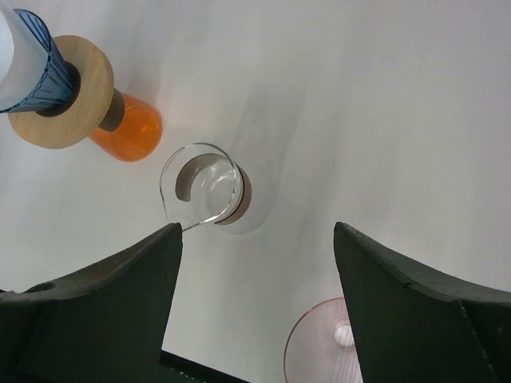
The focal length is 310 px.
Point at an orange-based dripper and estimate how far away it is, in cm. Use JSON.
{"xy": [128, 133], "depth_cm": 38.7}
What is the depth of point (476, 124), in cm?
35.6
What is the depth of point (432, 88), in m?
0.37
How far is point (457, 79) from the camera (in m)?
0.37
